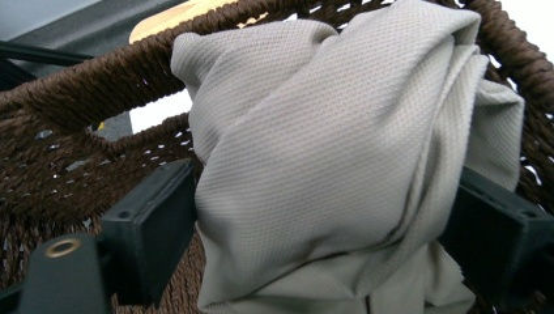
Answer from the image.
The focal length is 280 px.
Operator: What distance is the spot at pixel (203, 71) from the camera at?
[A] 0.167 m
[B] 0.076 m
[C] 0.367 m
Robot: [B] 0.076 m
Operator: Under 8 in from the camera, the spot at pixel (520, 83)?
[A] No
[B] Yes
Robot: [B] Yes
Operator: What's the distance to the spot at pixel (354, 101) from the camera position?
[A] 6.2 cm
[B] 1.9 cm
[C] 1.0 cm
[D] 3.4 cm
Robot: [A] 6.2 cm
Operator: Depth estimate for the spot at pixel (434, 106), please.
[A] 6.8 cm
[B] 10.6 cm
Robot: [A] 6.8 cm
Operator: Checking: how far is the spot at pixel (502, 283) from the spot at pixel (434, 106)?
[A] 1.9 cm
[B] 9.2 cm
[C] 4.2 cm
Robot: [C] 4.2 cm
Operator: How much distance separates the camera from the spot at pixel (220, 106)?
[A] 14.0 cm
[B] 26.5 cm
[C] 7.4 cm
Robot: [C] 7.4 cm
